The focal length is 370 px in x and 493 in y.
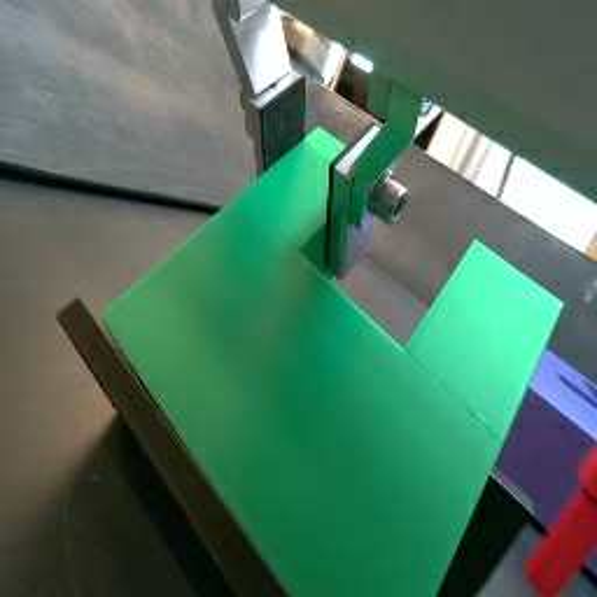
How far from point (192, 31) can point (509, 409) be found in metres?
0.383

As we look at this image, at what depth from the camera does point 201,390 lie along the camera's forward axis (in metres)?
0.101

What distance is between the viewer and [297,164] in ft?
0.458

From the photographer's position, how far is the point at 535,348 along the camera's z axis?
0.104 m

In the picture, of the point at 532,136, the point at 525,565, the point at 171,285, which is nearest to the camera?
the point at 532,136

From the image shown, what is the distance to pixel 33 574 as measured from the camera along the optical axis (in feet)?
0.273

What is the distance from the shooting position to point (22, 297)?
0.475ft

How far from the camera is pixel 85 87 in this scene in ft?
0.820

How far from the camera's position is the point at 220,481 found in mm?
91

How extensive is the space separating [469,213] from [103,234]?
0.478m

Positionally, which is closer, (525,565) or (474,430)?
(474,430)

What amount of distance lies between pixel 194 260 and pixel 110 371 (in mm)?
42

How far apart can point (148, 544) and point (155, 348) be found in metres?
0.041

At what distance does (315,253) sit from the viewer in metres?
0.129

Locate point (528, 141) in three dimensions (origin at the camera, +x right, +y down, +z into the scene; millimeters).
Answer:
(40, -20, 61)

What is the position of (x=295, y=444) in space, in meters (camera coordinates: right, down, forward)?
(0.001, 0.029, 0.094)

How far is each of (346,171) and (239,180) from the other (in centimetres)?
29.0

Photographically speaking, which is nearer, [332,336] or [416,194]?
[332,336]

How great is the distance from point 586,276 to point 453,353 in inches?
18.96

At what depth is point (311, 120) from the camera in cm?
61.8

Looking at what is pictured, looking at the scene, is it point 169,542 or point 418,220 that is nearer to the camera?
point 169,542

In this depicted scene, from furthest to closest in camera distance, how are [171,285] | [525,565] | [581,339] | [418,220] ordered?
[418,220] > [581,339] > [525,565] > [171,285]

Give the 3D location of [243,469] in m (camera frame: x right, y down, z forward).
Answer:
(-0.012, 0.033, 0.092)
